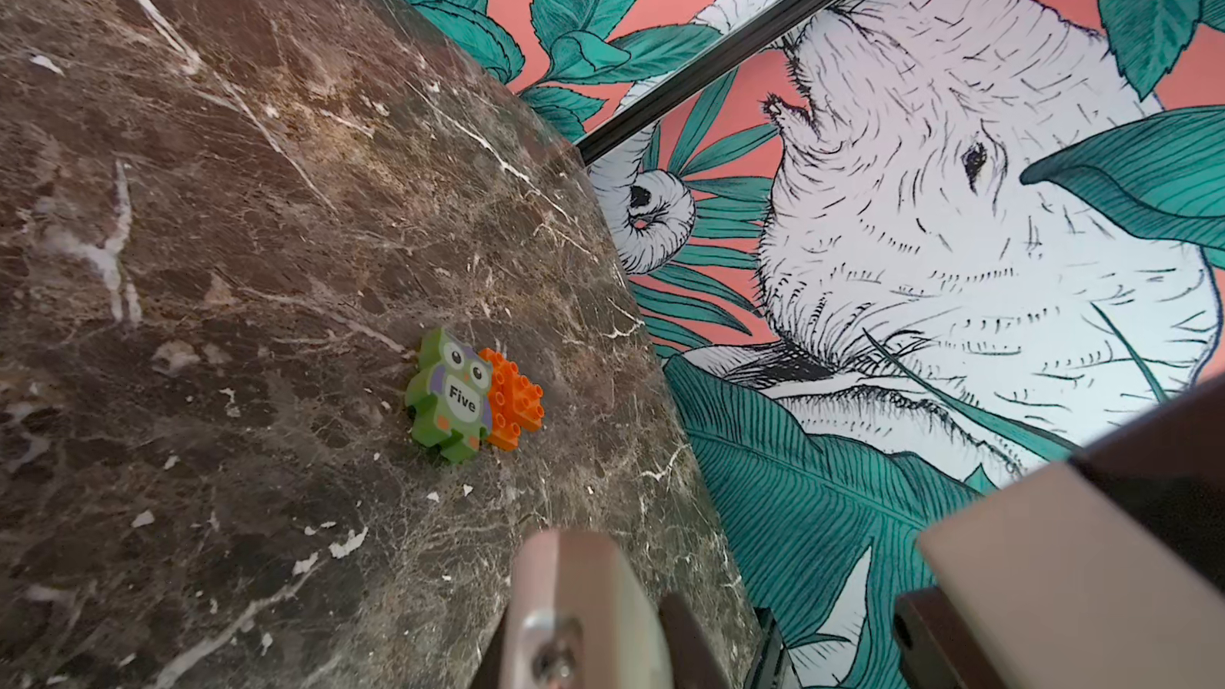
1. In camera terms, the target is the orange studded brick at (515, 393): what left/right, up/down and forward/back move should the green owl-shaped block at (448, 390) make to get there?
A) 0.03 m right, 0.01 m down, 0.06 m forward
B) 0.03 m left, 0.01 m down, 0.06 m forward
A) 0.03 m right, 0.01 m down, 0.06 m forward
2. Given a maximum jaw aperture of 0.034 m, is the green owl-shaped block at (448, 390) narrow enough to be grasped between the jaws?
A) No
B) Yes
A) No
